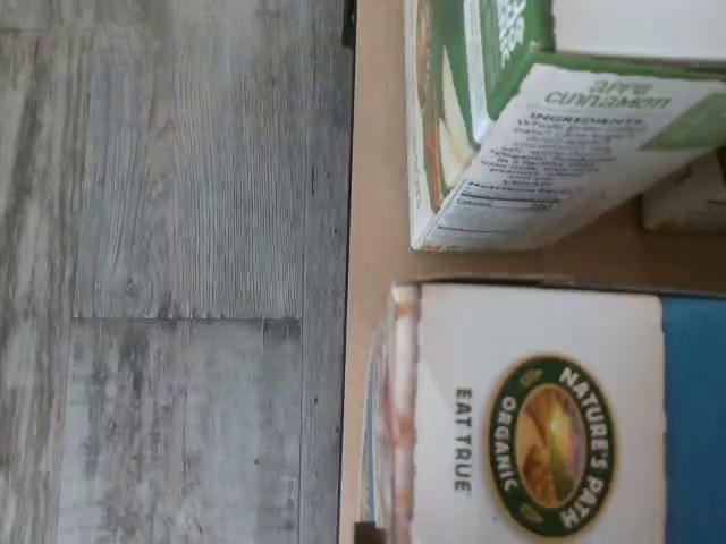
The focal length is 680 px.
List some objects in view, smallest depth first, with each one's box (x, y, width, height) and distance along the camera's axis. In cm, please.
green and white box: [405, 0, 321, 250]; 15.4 cm
green and white box: [642, 148, 84, 85]; 27.8 cm

